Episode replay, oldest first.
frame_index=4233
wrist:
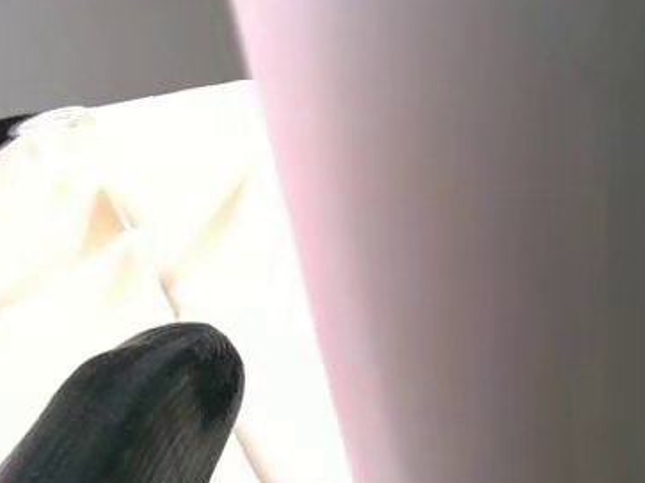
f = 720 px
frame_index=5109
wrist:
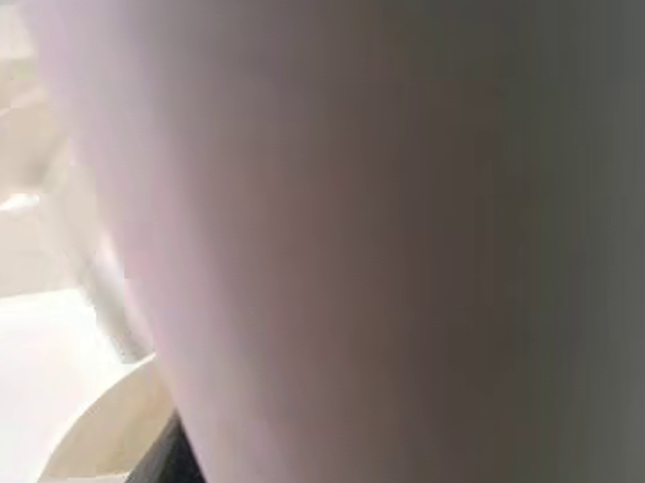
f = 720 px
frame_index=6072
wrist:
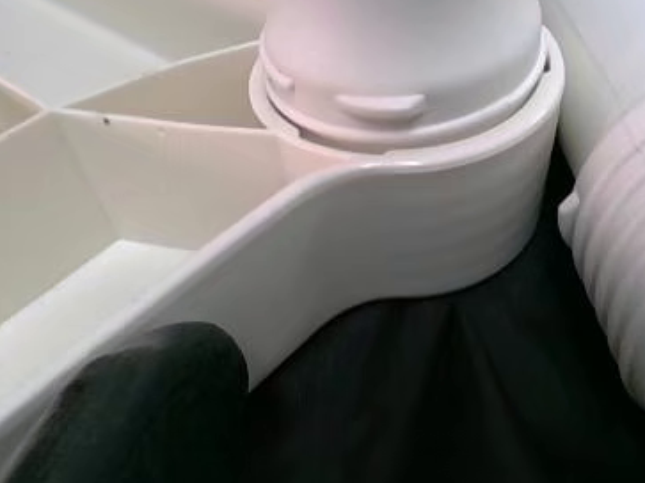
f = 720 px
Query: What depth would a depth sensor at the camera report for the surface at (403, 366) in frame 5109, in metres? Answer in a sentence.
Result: It's roughly 0.051 metres from the lens.
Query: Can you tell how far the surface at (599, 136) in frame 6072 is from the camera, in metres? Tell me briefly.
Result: Estimated at 0.107 metres.
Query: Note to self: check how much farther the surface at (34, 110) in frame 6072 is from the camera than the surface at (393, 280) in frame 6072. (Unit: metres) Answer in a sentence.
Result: It's 0.032 metres deeper.
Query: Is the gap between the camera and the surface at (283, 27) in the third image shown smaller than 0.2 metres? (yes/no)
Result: Yes.
